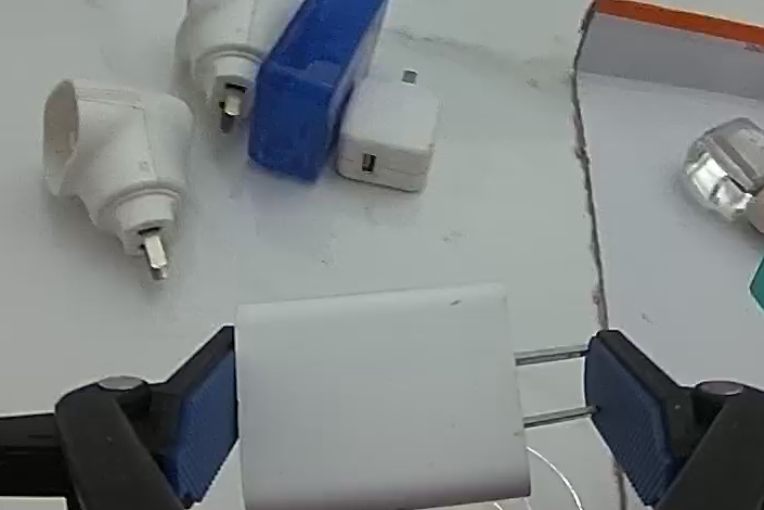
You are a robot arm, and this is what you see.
<question>How do the white flat charger at x=379, y=415 and the small white USB charger at x=385, y=138 compare, which is closer to the camera? Reply in plain English.</question>
<answer>The white flat charger is the nearer one.</answer>
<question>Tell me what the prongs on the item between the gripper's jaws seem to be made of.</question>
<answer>They seem to be made of metal.</answer>
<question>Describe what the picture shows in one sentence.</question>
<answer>A gripper with blue pads holds a white block with two metal prongs above a pale surface, where white plugs, a blue object and a few other items lie.</answer>
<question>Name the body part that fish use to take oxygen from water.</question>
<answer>Most fish use their gills to take oxygen from water.</answer>
<question>Could you tell me the width of the small white USB charger at x=385, y=138? Reply in plain English.</question>
<answer>Probably around 1.6 inches.</answer>
